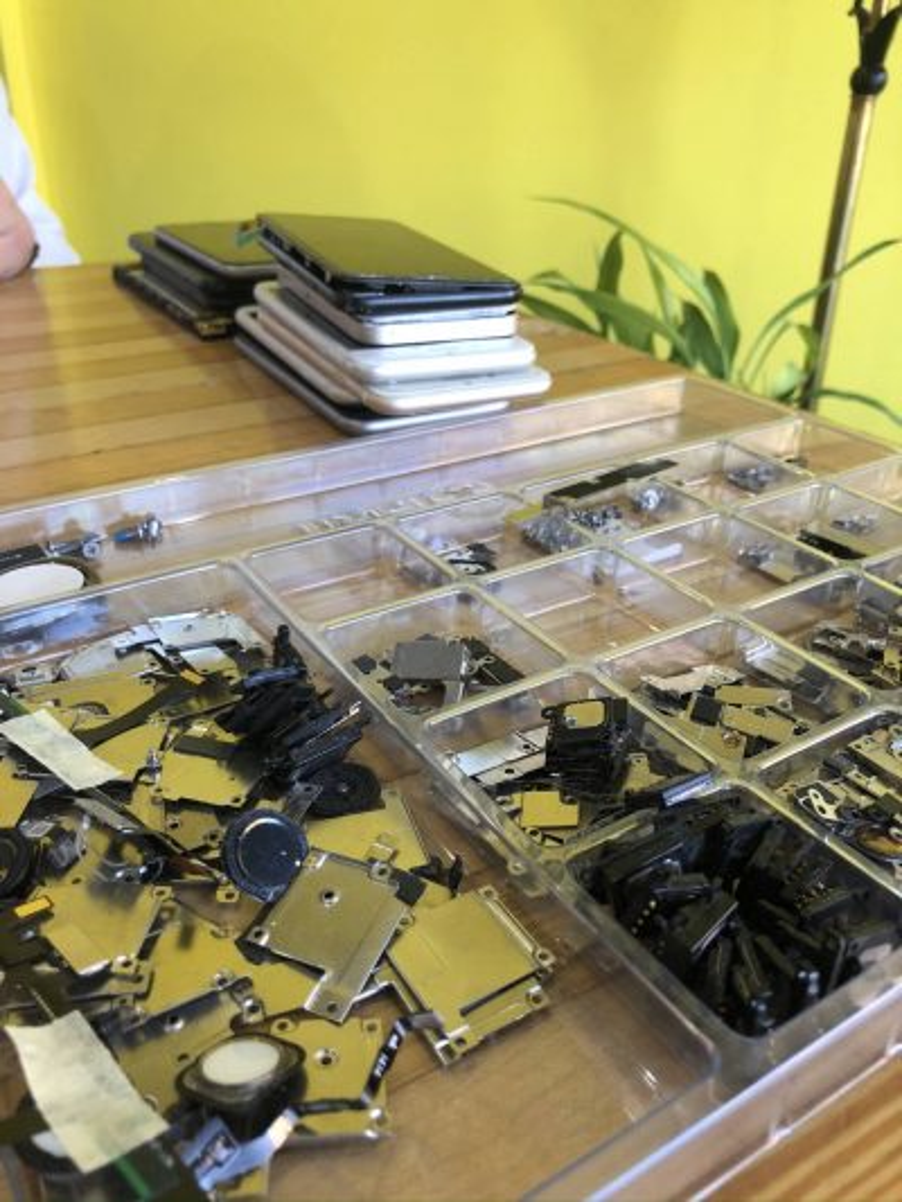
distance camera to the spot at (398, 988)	35 centimeters.
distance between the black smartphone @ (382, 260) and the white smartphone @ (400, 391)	5 centimeters.
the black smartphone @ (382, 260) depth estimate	59 centimeters.
